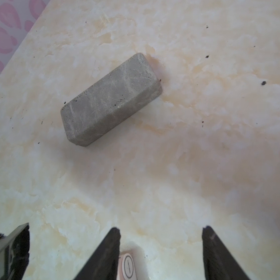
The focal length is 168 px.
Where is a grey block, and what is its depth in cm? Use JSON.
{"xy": [110, 99], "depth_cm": 24.9}
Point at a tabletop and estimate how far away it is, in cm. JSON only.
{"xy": [259, 121], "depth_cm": 21.3}
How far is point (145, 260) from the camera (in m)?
0.204
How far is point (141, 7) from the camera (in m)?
0.342
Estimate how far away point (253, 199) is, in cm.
19.0
